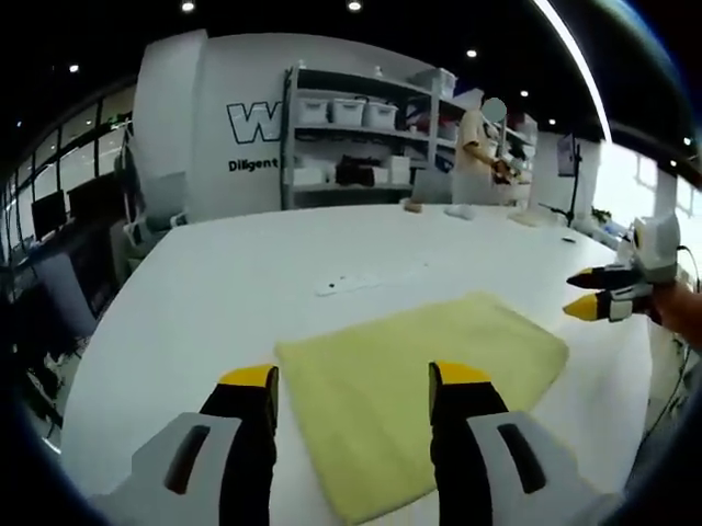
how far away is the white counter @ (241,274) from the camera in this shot It's roughly 423 millimetres from the lens.
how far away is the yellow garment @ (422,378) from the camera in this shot It's roughly 226 millimetres from the lens.
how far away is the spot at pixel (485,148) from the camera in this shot It's roughly 1280 millimetres from the lens.
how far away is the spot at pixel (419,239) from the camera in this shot It's roughly 648 millimetres from the lens.
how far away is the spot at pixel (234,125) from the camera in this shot It's roughly 1824 millimetres from the lens.
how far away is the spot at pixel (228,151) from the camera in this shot It's roughly 1920 millimetres from the lens.
